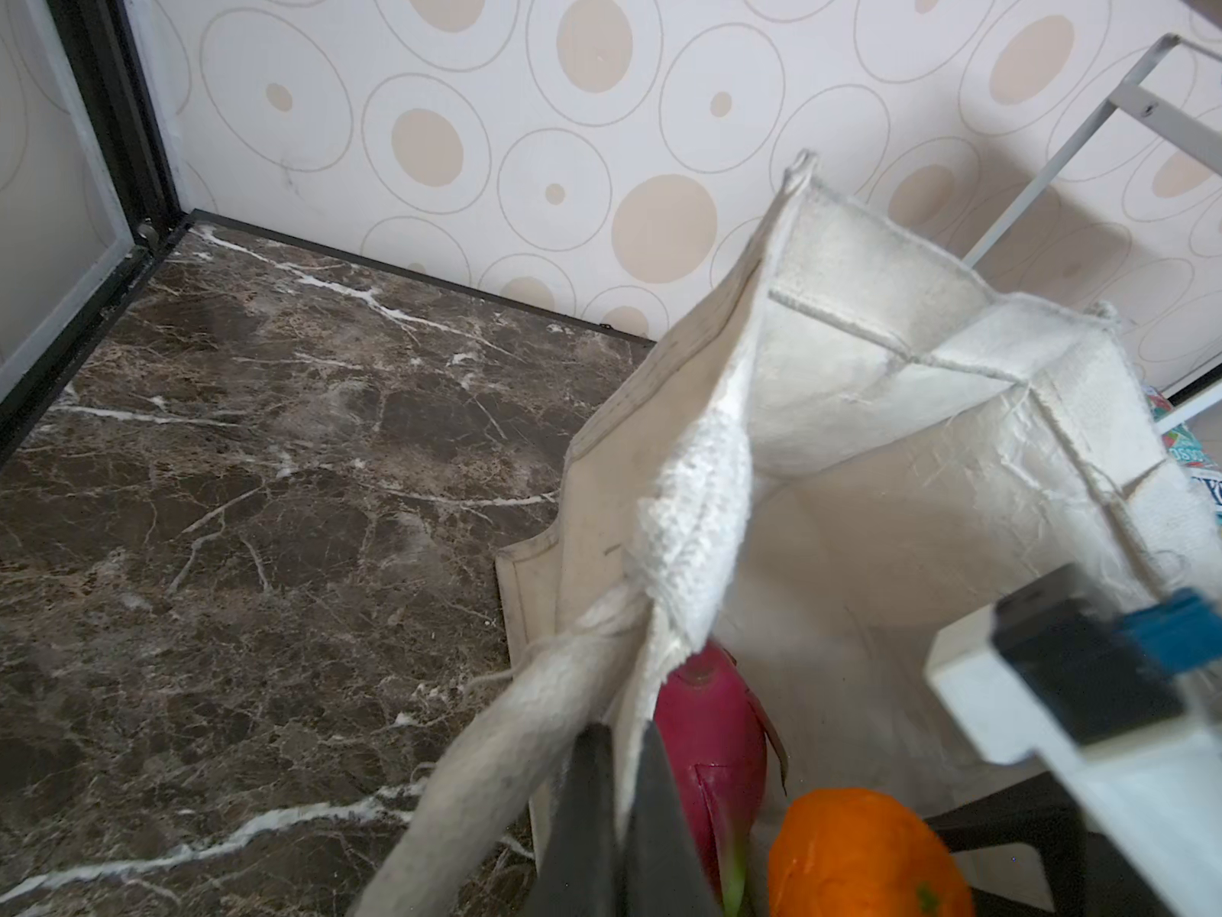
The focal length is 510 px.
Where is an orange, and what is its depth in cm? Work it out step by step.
Pixel: (859, 857)
Opposite edges: (770, 852), (948, 852)
Size in pixels = 948 - 770 = 178 px
True size ≈ 6.2 cm
Depth = focal length × true size / size in pixels = 510 × 6.2 / 178 = 17.8 cm
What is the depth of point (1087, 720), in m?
0.124
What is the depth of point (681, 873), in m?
0.061
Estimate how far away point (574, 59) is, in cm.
40.0
